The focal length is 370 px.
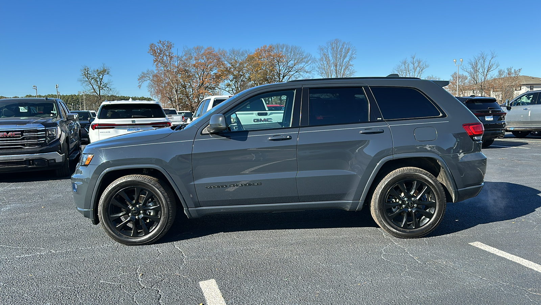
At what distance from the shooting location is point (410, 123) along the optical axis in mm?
4141

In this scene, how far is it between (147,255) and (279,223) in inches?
67.2

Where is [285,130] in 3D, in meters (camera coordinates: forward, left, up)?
(4.04, -0.17, 0.24)

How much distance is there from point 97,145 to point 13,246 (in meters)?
1.47

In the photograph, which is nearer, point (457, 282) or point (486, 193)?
point (457, 282)

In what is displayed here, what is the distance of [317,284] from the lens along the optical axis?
3133mm

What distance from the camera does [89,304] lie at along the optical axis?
9.43 feet

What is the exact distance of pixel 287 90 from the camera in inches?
166

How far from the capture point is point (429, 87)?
434 centimetres

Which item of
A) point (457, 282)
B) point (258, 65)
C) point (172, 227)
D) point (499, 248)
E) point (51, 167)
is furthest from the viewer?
point (258, 65)

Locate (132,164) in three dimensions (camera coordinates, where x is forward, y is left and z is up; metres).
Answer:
(3.96, 1.48, -0.13)

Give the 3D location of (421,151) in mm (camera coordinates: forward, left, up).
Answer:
(4094, -1682, 13)

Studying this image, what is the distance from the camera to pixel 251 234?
4.40 metres

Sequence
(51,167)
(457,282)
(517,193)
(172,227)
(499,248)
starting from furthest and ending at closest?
1. (51,167)
2. (517,193)
3. (172,227)
4. (499,248)
5. (457,282)

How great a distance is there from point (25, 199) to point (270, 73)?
1931 inches

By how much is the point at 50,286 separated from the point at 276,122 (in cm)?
264

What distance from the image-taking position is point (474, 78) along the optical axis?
3912 cm

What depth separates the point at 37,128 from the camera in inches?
295

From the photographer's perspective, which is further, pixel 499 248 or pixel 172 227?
pixel 172 227

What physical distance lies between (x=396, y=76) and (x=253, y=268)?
2.82m

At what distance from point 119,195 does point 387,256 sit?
9.62 ft

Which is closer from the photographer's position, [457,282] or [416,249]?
[457,282]

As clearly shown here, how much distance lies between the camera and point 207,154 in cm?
394
